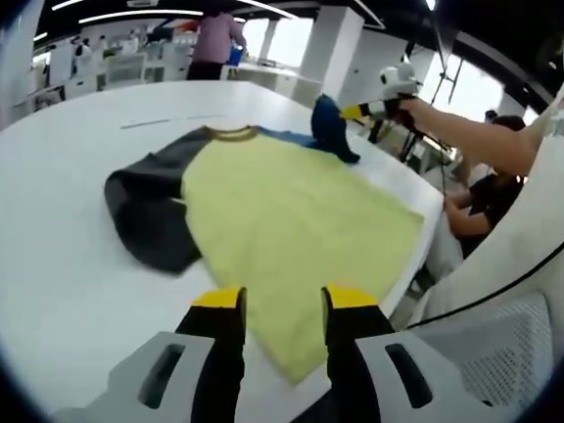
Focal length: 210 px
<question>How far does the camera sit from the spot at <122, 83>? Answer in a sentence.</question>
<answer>The spot at <122, 83> appears at a camera distance of 1.328 meters.</answer>
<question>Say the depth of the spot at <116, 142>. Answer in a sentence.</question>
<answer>The spot at <116, 142> appears at a camera distance of 0.299 meters.</answer>
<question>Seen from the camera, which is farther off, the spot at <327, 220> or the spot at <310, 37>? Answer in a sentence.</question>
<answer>In this photo, of the spot at <327, 220> and the spot at <310, 37>, the more distant one is the spot at <310, 37>.</answer>
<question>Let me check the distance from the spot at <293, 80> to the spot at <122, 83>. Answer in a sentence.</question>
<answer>The vector from the spot at <293, 80> to the spot at <122, 83> has a length of 2.407 meters.</answer>
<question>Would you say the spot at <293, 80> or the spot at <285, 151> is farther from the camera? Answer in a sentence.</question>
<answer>Checking the spot at <293, 80> against the spot at <285, 151>, the farther from the camera turns out to be the spot at <293, 80>.</answer>
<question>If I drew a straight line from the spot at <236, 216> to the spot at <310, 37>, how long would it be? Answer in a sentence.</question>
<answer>The estimated distance from the spot at <310, 37> to the spot at <236, 216> is 4.712 meters.</answer>
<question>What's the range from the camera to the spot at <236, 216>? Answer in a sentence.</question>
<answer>The spot at <236, 216> sits 0.248 meters from the camera.</answer>
